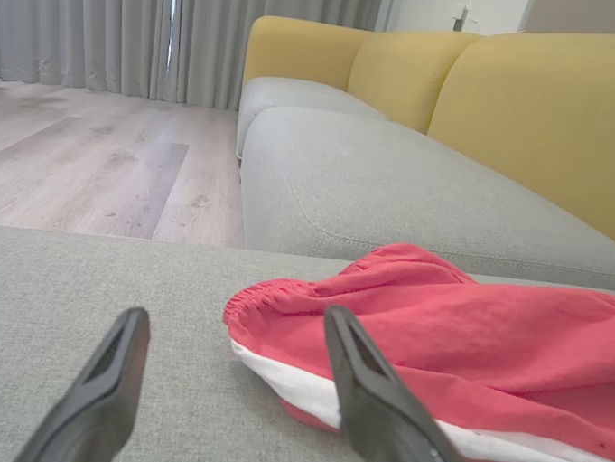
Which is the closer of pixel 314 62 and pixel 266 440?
pixel 266 440

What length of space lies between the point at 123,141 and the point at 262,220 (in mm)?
1571

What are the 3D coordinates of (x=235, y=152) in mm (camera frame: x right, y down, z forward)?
(-372, -401, 2292)

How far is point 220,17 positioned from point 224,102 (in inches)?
22.93

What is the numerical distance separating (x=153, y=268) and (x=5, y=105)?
2725 mm

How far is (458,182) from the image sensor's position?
32.52 inches

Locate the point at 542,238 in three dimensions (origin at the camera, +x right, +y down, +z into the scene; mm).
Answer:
(331, 13, 687)

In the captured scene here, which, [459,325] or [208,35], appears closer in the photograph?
[459,325]

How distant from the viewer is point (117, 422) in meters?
0.073

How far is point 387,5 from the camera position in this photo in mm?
3294

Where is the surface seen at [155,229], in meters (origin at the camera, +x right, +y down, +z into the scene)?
(-0.443, -0.008, 1.254)

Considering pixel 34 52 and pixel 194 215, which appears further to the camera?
pixel 34 52

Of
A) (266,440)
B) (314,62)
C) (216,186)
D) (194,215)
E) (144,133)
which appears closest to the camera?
(266,440)

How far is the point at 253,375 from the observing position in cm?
22.8

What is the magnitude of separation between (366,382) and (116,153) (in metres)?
2.041

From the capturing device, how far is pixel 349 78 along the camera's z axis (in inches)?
107.58

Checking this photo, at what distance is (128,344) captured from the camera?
0.275ft

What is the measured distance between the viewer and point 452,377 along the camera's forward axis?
0.225 metres

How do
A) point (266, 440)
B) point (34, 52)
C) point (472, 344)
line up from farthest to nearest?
point (34, 52) > point (472, 344) > point (266, 440)

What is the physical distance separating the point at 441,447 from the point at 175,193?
158.7cm

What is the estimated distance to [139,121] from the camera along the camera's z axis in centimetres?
256.9

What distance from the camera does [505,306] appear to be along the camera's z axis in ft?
0.851

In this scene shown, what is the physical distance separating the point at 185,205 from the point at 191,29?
7.648ft
